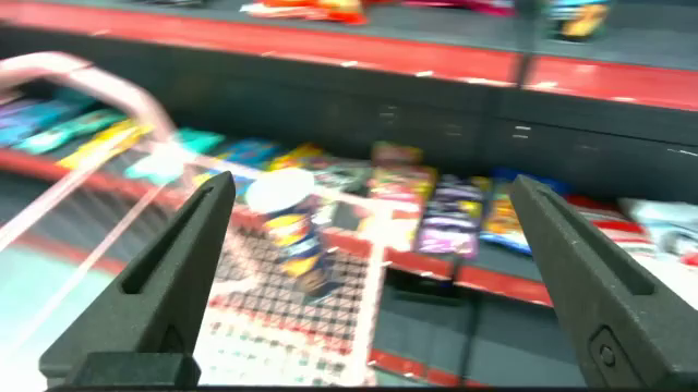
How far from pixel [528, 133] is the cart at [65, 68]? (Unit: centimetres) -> About 87.2 cm, straight-line.
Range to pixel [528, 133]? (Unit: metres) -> About 0.789 m.
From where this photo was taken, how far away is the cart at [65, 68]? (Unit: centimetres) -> 53.5 cm.
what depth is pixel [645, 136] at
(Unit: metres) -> Depth: 0.723 m.
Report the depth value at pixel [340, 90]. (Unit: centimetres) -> I'd estimate 85.6 cm.
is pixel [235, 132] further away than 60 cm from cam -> yes
